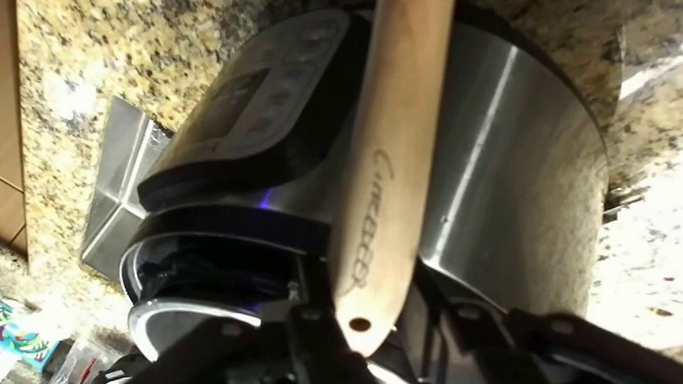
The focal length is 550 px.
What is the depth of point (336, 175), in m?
0.218
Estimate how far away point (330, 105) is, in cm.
23.1
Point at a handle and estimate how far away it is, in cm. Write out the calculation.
Location: (377, 223)
Endpoints: (350, 151), (430, 165)
Size in the image = √((430 − 350)² + (165 − 151)²) = 81 px
Actual size ≈ 2.2 cm
Distance from the camera = focal length × actual size ÷ size in the image = 550 × 2.2 ÷ 81 = 14.9 cm
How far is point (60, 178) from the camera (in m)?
0.689
